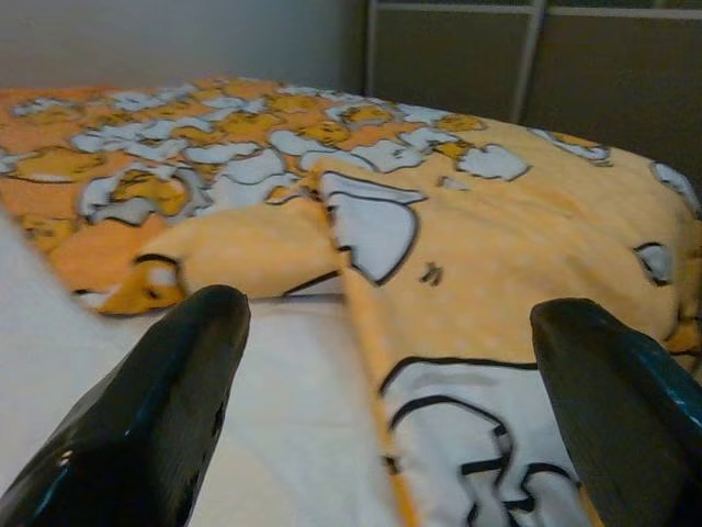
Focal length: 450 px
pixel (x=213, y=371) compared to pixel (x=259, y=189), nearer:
Pixel (x=213, y=371)
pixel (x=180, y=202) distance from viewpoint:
52.2 cm
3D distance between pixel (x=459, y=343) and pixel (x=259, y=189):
34.3 cm
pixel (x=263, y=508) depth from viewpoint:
24.4 cm
